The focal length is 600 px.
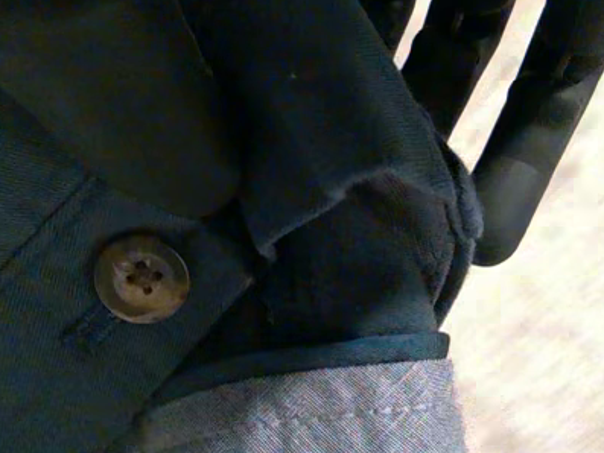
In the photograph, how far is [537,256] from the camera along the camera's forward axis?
2.110 feet

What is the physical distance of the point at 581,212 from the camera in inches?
24.71

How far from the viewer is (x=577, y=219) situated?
24.78 inches

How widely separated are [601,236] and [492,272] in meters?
0.12

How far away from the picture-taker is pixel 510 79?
2.151 feet

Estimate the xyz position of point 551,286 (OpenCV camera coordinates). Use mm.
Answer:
(267, 64, 638)

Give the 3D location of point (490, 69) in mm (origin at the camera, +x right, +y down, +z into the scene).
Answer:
(207, -173, 663)

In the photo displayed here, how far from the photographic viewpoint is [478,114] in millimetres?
668

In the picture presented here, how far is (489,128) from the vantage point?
0.66m

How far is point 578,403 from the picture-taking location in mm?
627

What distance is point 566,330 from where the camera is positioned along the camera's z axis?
632 millimetres

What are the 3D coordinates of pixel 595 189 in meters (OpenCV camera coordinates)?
(0.305, -0.039, 0.623)

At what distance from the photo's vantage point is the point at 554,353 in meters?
0.64
